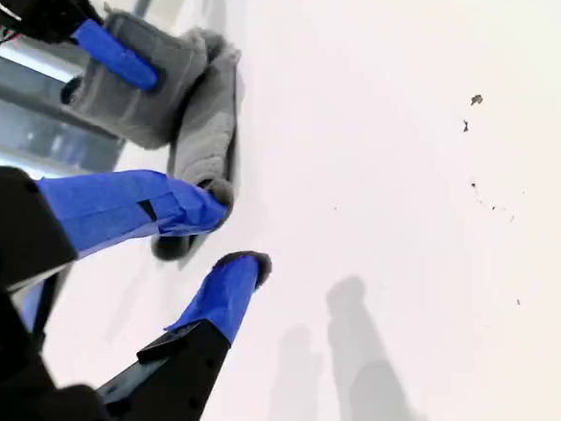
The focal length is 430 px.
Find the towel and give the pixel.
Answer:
[181,83]

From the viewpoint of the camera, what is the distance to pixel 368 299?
0.138 metres

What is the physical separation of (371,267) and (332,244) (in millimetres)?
24

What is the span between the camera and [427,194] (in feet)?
0.434

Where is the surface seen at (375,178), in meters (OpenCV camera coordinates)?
(0.034, -0.011, 0.155)

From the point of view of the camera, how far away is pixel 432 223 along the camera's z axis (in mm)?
127

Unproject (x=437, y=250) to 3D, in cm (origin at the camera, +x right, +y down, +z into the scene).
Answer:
(4.5, 1.1, 12.3)

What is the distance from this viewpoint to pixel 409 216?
0.136m

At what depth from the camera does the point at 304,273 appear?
17.1 centimetres

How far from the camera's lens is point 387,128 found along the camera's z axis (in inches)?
6.24

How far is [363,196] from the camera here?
0.515 ft

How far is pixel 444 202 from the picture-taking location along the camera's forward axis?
126 millimetres
